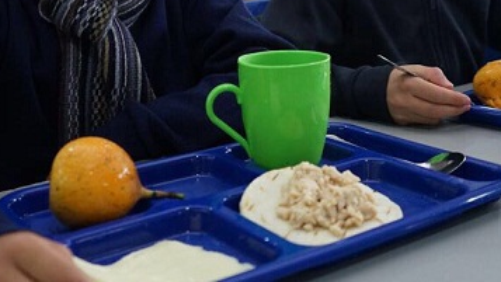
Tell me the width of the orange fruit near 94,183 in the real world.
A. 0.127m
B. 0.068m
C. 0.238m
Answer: B
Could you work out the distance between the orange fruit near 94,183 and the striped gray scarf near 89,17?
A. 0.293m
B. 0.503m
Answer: A
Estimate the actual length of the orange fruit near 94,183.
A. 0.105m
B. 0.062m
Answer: A
